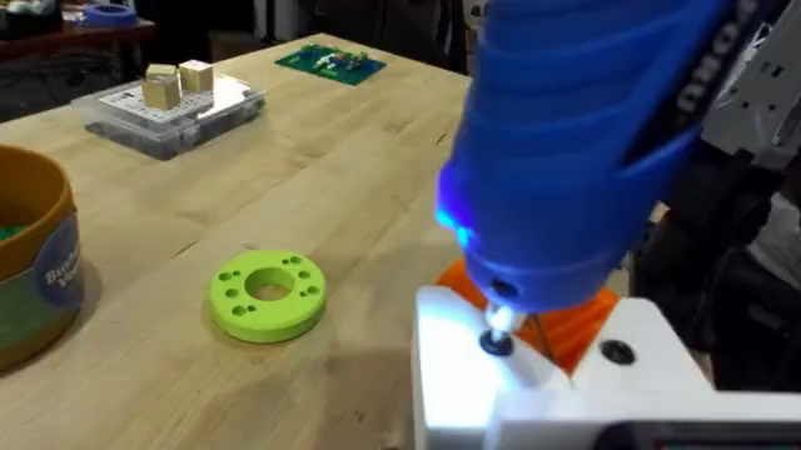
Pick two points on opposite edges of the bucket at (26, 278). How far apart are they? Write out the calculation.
Physical size ≈ 13.3 cm
Opposite edges: (41, 155), (41, 350)
Size in the image = 350 - 155 = 195 px
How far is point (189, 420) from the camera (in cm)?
27.8
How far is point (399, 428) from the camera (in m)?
0.30
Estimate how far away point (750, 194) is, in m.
0.37
